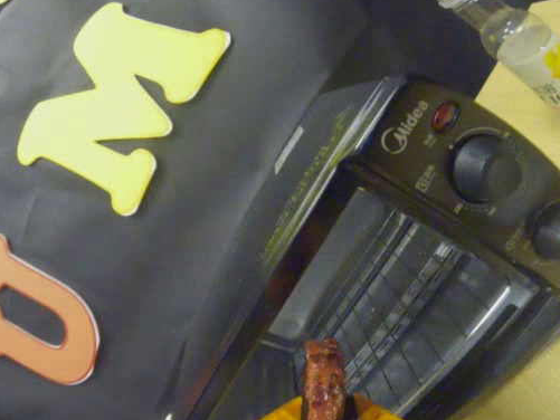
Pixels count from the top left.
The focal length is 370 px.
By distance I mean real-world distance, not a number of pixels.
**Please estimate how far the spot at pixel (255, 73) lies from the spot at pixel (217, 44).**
88 mm

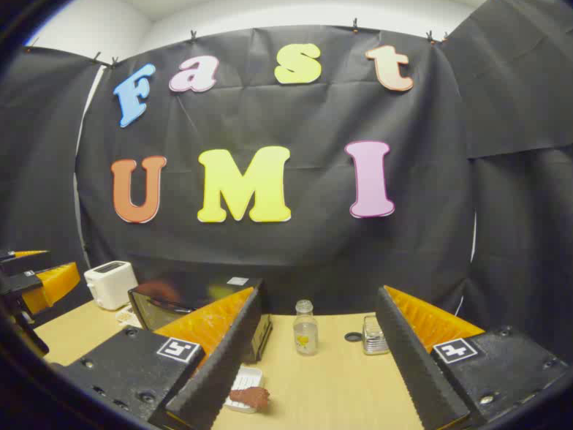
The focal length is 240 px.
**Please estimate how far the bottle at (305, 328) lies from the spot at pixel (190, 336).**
491 mm

